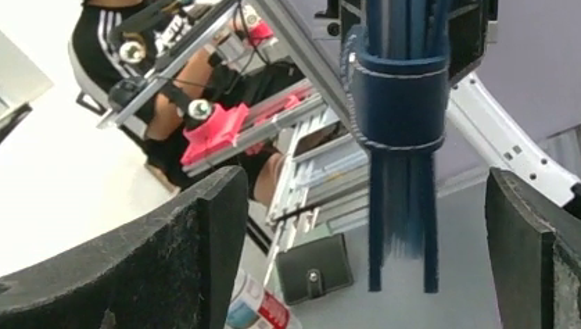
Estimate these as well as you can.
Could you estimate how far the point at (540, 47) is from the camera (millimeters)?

Its depth is about 709 mm.

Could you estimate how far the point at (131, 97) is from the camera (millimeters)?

Its depth is about 949 mm.

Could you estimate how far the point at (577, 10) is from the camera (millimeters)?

Its depth is about 666 mm.

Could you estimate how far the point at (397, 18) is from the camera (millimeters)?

Its depth is about 122 mm.

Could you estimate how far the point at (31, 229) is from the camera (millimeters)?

Its depth is about 2376 mm.

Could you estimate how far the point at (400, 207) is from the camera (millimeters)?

Its depth is about 141 mm.

